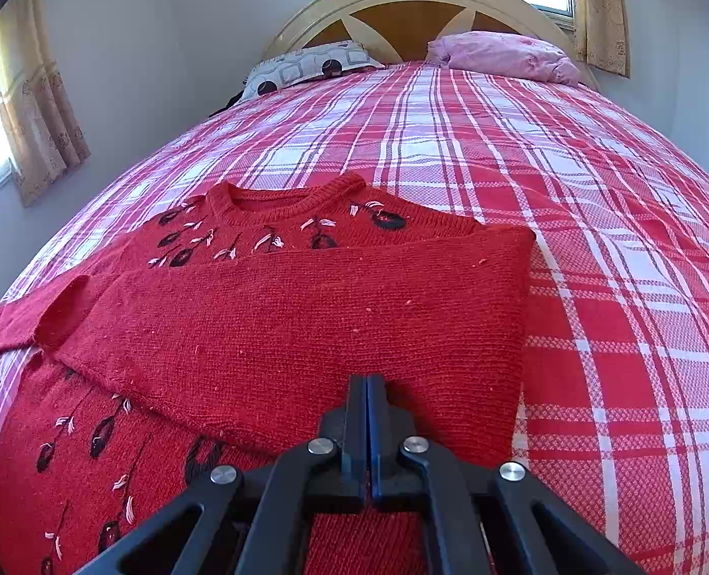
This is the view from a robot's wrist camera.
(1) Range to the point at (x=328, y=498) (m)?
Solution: 0.061 m.
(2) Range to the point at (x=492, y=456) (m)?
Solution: 0.090 m.
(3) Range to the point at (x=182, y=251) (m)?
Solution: 0.245 m.
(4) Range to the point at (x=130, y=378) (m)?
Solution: 0.141 m.
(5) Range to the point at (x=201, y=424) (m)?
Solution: 0.119 m.
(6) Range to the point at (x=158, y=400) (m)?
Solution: 0.130 m.
